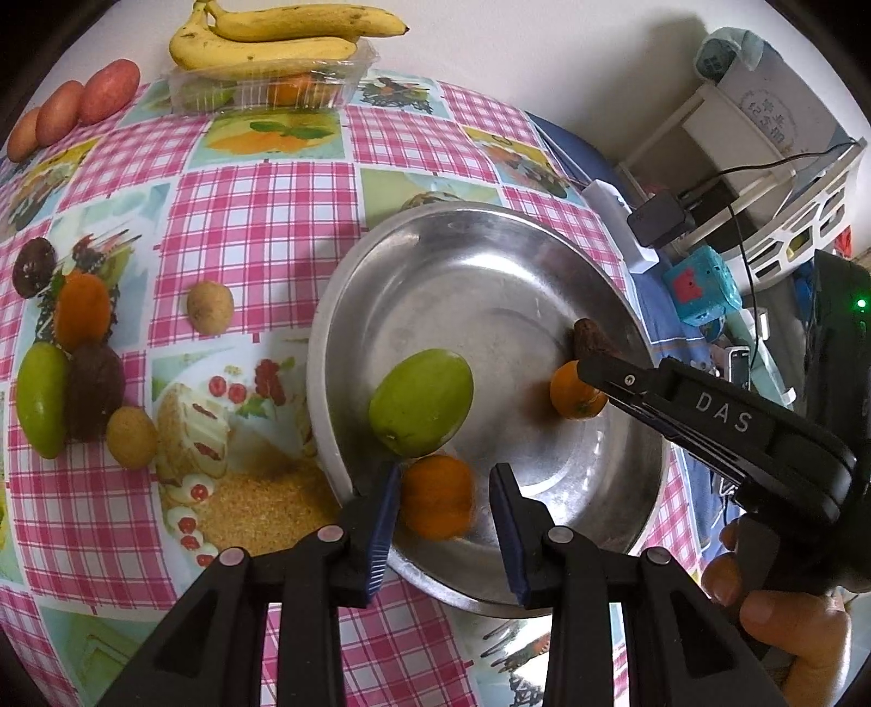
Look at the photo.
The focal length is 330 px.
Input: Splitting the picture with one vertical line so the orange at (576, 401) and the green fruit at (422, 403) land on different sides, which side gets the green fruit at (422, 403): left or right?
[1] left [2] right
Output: [1]
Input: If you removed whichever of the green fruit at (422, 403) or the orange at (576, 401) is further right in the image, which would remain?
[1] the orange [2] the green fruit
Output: [2]
